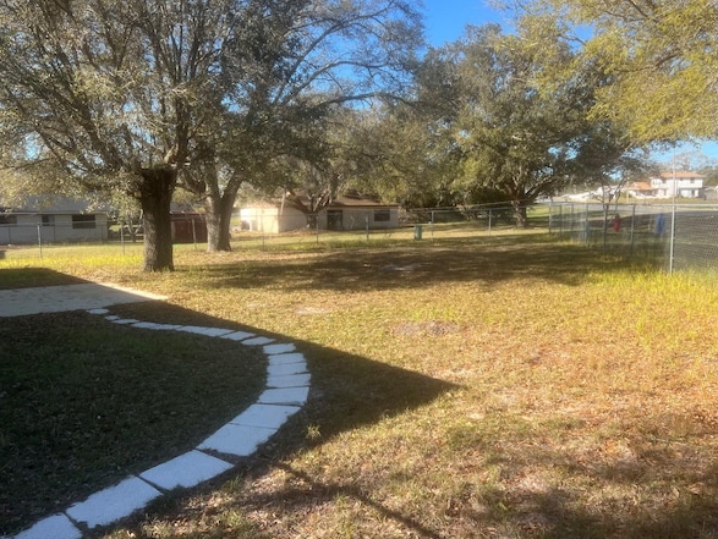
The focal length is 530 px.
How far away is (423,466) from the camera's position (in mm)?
2960

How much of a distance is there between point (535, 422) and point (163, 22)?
8.73 metres

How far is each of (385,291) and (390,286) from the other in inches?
23.1

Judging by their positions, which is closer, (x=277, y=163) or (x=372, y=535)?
(x=372, y=535)

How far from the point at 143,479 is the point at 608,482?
2476 millimetres

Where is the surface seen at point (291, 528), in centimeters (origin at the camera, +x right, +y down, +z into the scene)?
(-31, 120, 244)

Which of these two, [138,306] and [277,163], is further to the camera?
[277,163]

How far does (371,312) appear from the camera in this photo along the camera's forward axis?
7411mm

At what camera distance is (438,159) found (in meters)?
24.7

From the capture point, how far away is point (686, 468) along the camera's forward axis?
285cm

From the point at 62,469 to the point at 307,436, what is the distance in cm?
141

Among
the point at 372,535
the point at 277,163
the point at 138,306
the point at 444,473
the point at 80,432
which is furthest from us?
the point at 277,163

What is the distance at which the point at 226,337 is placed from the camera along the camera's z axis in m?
6.20

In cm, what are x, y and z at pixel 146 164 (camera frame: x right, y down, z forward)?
(-432, -213, 1071)

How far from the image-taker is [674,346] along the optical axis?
518 cm

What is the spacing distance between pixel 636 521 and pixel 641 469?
524mm

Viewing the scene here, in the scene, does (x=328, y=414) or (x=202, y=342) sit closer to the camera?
(x=328, y=414)

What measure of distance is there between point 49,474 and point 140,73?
688 cm

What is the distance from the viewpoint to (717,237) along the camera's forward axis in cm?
886

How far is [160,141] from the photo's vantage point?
9.98m

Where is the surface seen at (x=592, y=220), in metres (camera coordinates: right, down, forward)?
(8.01, -1.68, 18.02)

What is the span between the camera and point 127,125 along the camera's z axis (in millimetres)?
8741

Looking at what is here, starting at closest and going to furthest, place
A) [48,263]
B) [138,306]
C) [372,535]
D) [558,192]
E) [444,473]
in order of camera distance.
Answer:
[372,535] → [444,473] → [138,306] → [48,263] → [558,192]
